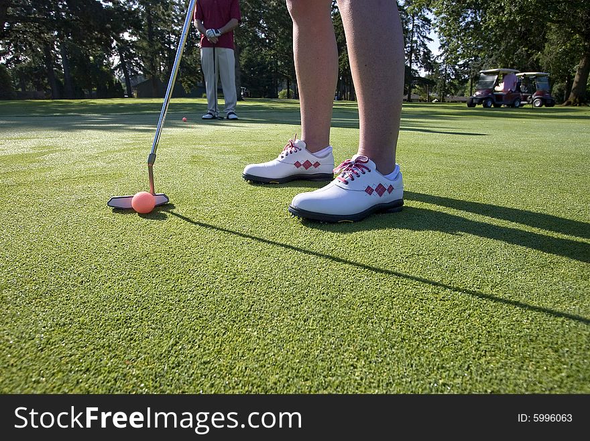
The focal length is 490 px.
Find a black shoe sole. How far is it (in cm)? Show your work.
Position in the image: (348, 217)
Edges: (290, 213), (403, 207)
Span in pixels = √((403 - 290)² + (213 - 207)²) = 113 px
True span ≈ 21.5 cm
Depth = focal length · true span / span in pixels = 490 · 21.5 / 113 = 93.2 cm
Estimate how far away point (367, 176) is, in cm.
97.2
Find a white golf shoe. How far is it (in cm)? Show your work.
Position in the image: (352, 193)
Edges: (289, 209), (401, 181)
Span in pixels = √((401 - 289)² + (209 - 181)²) = 115 px
True span ≈ 22.8 cm
Depth = focal length · true span / span in pixels = 490 · 22.8 / 115 = 97.1 cm
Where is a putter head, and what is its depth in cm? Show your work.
Position in the image: (128, 201)
Edges: (106, 203), (168, 199)
Span in pixels = √((168 - 106)² + (203 - 199)²) = 62 px
True span ≈ 12.4 cm
Depth = focal length · true span / span in pixels = 490 · 12.4 / 62 = 98.0 cm
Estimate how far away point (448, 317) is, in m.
0.61
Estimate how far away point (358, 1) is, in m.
0.93
